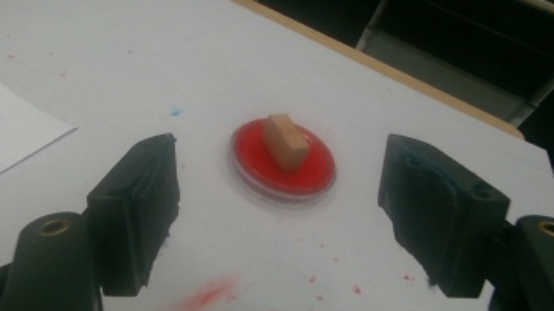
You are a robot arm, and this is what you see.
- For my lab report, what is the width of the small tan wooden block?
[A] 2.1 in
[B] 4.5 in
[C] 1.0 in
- C
